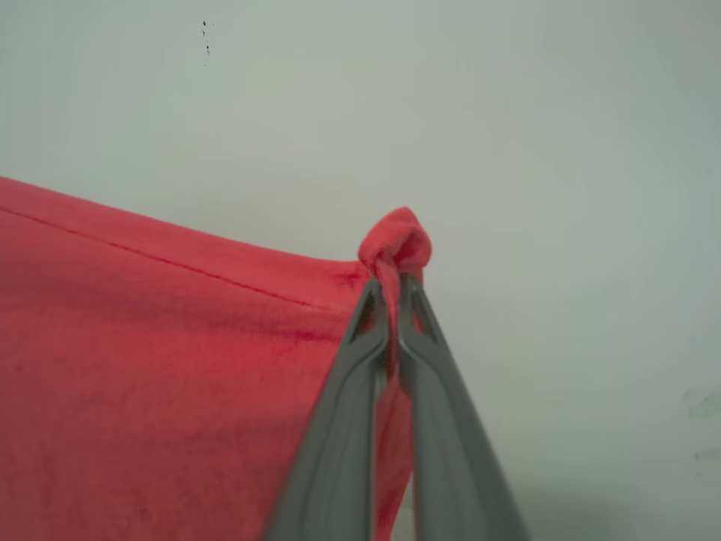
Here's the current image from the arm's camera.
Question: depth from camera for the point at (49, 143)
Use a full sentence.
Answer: Seen from the camera, the point at (49, 143) lies at a depth of 55.6 centimetres.

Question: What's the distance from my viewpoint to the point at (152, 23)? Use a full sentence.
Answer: From the viewpoint of this photo, the point at (152, 23) is 44.0 centimetres away.

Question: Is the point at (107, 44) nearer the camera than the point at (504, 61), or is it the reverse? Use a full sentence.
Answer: Checking the point at (107, 44) against the point at (504, 61), the one with less depth is the point at (504, 61).

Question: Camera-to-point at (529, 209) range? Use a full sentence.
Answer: In this image, the depth of the point at (529, 209) is roughly 38.9 centimetres.

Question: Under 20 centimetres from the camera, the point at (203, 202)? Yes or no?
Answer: no

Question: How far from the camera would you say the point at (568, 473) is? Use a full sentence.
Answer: The depth of the point at (568, 473) is 50.4 centimetres.

